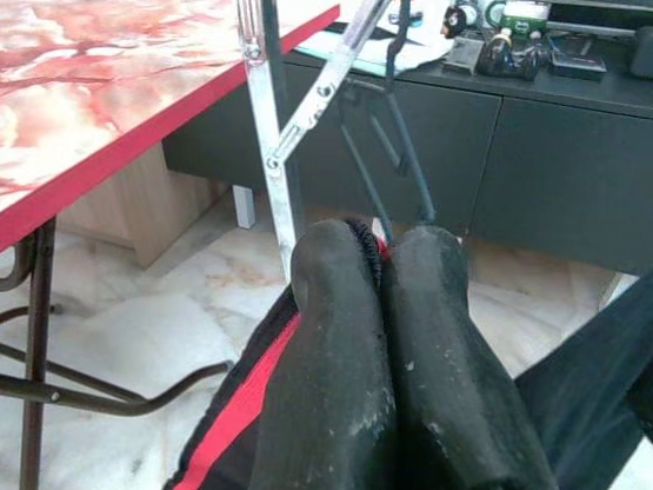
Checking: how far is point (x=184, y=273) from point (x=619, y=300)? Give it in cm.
100.9 centimetres
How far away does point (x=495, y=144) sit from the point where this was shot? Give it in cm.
78.6 centimetres
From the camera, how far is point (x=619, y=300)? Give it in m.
0.187 metres
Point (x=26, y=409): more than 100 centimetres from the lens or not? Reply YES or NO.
NO
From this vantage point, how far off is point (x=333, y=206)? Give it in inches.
39.8 inches
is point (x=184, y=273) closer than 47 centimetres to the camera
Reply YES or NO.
NO
